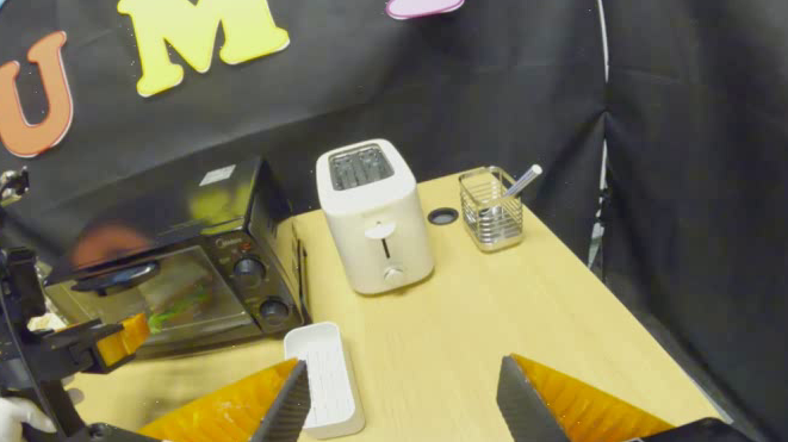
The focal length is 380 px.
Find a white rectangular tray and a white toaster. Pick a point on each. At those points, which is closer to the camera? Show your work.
White rectangular tray: at (328, 363), depth ≈ 41.7 cm
White toaster: at (374, 217), depth ≈ 46.4 cm
Depths: 41.7 < 46.4
Closer: white rectangular tray
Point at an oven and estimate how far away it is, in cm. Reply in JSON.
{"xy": [169, 273], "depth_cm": 39.6}
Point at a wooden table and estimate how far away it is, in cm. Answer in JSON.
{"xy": [479, 338], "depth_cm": 42.4}
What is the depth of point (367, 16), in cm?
68.7
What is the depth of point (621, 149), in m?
0.865
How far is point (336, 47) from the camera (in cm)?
71.1
